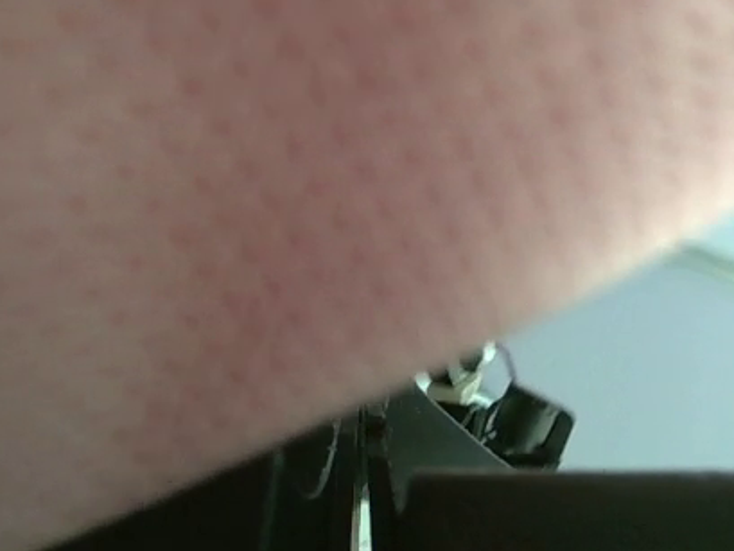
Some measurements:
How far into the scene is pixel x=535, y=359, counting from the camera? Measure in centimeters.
112.4cm
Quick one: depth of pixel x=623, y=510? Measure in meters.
0.034m
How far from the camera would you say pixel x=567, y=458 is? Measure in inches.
42.5in
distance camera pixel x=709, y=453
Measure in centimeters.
108.6cm
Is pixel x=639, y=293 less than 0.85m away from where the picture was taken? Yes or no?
No
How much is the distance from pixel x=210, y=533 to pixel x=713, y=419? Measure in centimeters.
122.5cm
